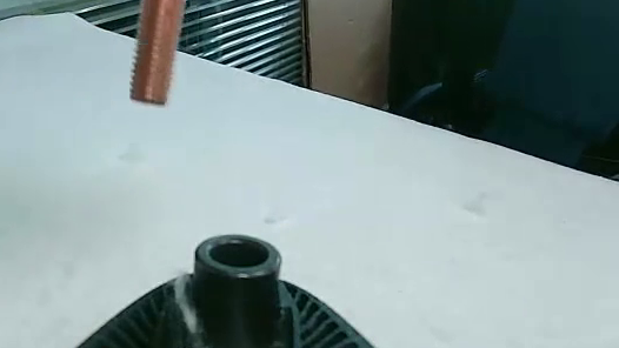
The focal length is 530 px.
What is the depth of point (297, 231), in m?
0.34
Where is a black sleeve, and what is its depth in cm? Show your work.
Location: (233, 316)
Edges: (184, 322), (279, 322)
Size in the image = 279 - 184 = 95 px
True size: about 2.3 cm
Depth = focal length * true size / size in the image = 530 * 2.3 / 95 = 12.8 cm
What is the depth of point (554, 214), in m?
0.36
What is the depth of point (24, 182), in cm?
37.4
